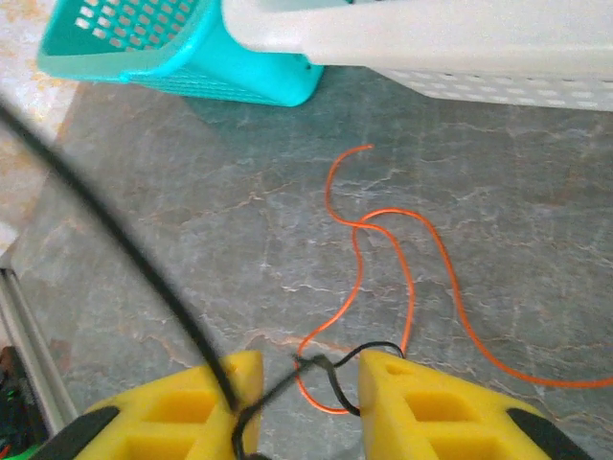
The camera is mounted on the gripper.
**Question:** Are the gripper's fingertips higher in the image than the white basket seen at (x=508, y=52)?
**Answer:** no

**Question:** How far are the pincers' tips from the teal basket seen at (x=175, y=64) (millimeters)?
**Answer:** 135 mm

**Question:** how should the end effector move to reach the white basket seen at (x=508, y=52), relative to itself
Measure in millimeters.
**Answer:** 37 mm to the right, 71 mm up, 10 mm forward

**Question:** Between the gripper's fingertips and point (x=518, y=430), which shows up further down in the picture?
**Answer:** point (x=518, y=430)

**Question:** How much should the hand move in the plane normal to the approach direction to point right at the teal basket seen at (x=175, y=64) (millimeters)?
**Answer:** 57 mm to the left, 65 mm up

